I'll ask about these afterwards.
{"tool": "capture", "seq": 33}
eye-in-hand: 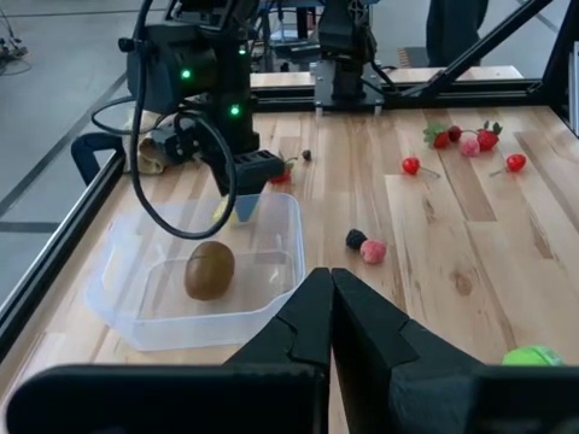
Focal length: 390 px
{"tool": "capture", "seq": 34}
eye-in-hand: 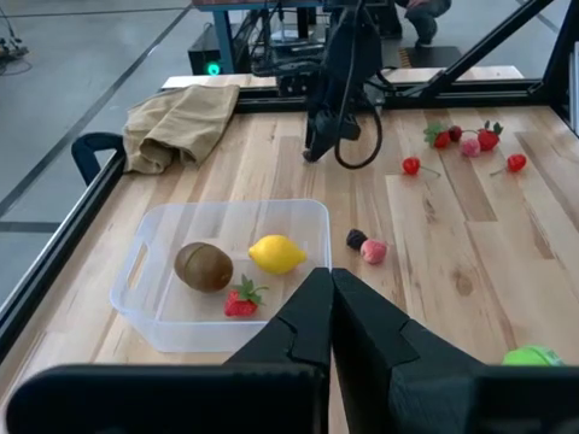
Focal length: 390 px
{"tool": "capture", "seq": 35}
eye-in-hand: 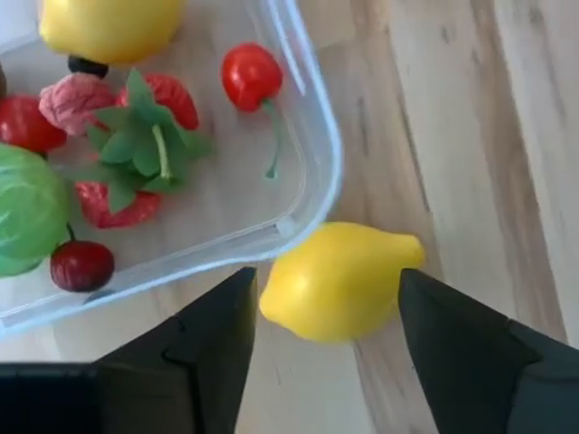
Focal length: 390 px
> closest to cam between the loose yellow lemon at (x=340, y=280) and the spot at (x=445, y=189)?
the loose yellow lemon at (x=340, y=280)
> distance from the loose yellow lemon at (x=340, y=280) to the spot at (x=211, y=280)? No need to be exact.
about 61 millimetres
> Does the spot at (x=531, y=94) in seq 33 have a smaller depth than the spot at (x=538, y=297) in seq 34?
no
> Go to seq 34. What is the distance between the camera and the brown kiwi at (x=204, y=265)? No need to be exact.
about 407 millimetres
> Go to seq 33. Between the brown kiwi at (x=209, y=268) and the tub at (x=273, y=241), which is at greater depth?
the tub
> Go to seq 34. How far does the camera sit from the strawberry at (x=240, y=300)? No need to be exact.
about 416 millimetres
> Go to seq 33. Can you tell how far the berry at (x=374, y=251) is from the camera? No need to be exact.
about 438 millimetres
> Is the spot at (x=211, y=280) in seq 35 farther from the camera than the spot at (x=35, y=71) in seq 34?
no
